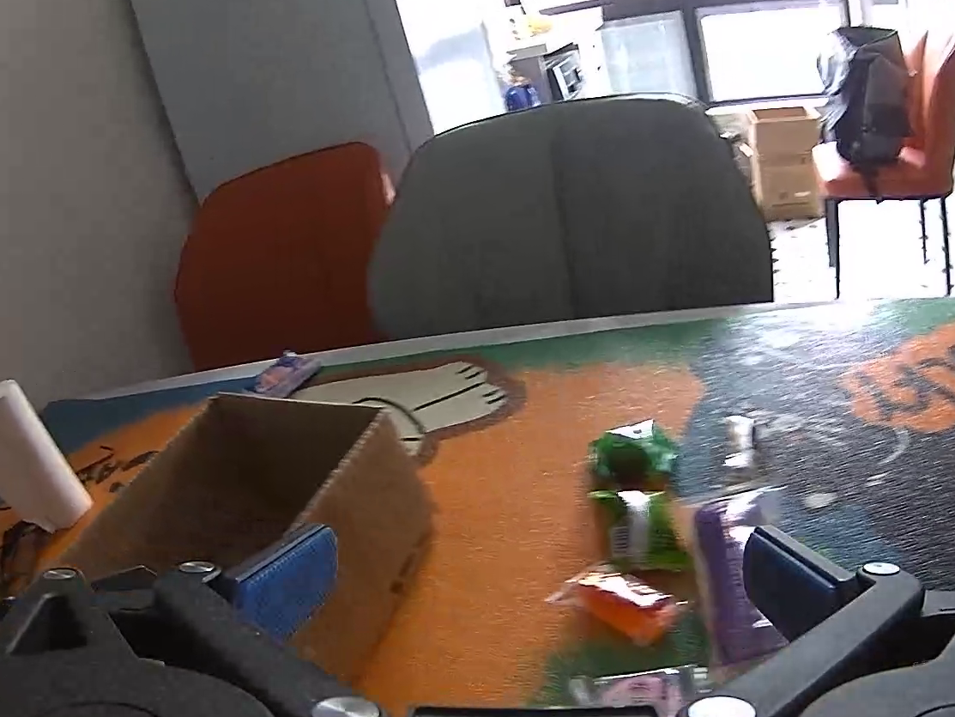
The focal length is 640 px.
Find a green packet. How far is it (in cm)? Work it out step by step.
Pixel: (637, 519)
Opposite edges: (606, 540), (672, 521)
Apparent span = √((672 - 606)² + (540 - 521)²) = 69 px
True span ≈ 3.6 cm
Depth = focal length · true span / apparent span = 640 · 3.6 / 69 = 33.4 cm
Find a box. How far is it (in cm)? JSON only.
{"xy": [256, 469], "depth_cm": 41.3}
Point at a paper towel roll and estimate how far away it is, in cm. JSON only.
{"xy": [27, 469], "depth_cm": 44.0}
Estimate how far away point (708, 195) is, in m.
0.651
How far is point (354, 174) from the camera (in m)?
0.917
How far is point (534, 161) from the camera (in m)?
0.737
